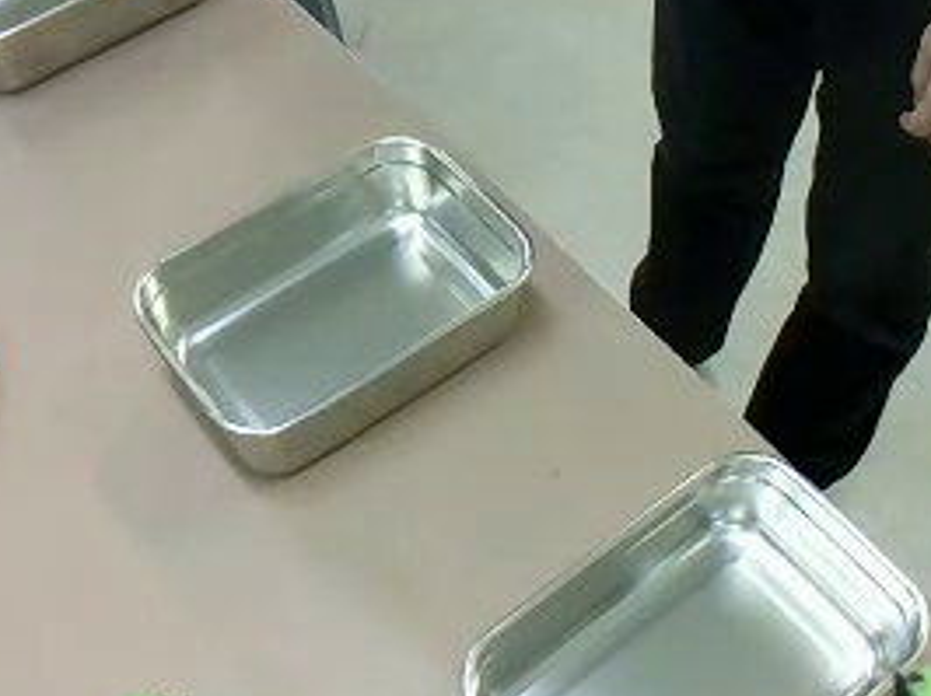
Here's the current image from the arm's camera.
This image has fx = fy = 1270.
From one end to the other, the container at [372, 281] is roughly 7.4 in.
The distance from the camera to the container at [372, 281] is 27.0 in.
